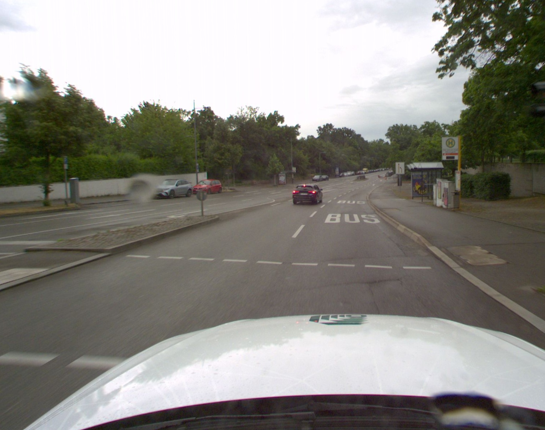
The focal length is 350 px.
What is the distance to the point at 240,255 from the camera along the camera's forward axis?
24.3 ft

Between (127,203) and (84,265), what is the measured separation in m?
20.7

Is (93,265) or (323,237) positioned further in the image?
(323,237)

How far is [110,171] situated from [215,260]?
103ft

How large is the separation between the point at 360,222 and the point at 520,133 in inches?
675

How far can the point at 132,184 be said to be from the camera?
37.7m

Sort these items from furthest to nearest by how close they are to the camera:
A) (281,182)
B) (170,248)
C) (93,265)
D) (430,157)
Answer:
(281,182) → (430,157) → (170,248) → (93,265)

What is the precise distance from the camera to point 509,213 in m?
12.1

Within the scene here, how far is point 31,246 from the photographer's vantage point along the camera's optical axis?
8.53 m

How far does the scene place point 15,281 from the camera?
587 centimetres

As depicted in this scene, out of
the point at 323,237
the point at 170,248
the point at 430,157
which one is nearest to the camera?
the point at 170,248

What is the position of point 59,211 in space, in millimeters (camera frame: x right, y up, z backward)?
(-10942, 284, -20912)

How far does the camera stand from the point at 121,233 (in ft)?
31.8

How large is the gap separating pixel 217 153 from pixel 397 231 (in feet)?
118

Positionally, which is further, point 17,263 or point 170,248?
point 170,248

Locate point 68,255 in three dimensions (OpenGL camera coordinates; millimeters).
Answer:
(-3766, -725, -7572)

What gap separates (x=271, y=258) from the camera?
716 centimetres

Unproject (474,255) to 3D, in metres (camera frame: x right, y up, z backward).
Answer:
(3.95, -0.80, -6.34)

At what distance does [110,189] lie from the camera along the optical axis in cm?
3494

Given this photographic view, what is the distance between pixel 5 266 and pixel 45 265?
1.98 ft

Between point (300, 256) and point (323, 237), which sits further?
point (323, 237)

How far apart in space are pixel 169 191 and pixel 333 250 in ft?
85.3

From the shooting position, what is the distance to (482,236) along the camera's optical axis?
7.84 m
